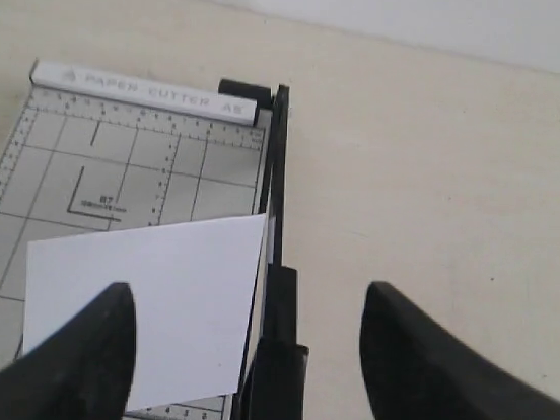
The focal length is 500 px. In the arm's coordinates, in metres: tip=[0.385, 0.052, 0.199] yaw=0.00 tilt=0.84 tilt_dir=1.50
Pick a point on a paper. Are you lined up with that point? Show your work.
Paper: pixel (190, 273)
Where the gripper would land, going straight down: (217, 391)
Error right in the image ≈ -0.020 m
Error up in the image ≈ 0.067 m
Image right, in the arm's axes = (cos(yaw), sin(yaw)) = (cos(0.00), sin(0.00)) = (1.000, 0.000)
Image up, in the arm's axes = (-sin(yaw), cos(yaw)) = (0.000, 1.000)
Move = error right × image right + error up × image up = -0.020 × (1.000, 0.000) + 0.067 × (0.000, 1.000) = (-0.020, 0.067) m
New position = tip + move = (0.385, 0.052) + (-0.020, 0.067) = (0.365, 0.119) m
Distance to move = √((-0.020)² + 0.067²) = 0.070 m
Lined up (within 0.02 m)? 0.070 ≥ 0.02, so no
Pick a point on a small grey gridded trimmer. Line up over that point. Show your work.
Small grey gridded trimmer: pixel (109, 151)
Where the gripper would land, going straight down: (217, 391)
Error right in the image ≈ -0.082 m
Error up in the image ≈ 0.153 m
Image right, in the arm's axes = (cos(yaw), sin(yaw)) = (cos(0.00), sin(0.00)) = (1.000, 0.000)
Image up, in the arm's axes = (-sin(yaw), cos(yaw)) = (0.000, 1.000)
Move = error right × image right + error up × image up = -0.082 × (1.000, 0.000) + 0.153 × (0.000, 1.000) = (-0.082, 0.153) m
New position = tip + move = (0.385, 0.052) + (-0.082, 0.153) = (0.303, 0.205) m
Distance to move = √((-0.082)² + 0.153²) = 0.174 m
Lined up already (within 0.02 m)? 0.174 ≥ 0.02, so no
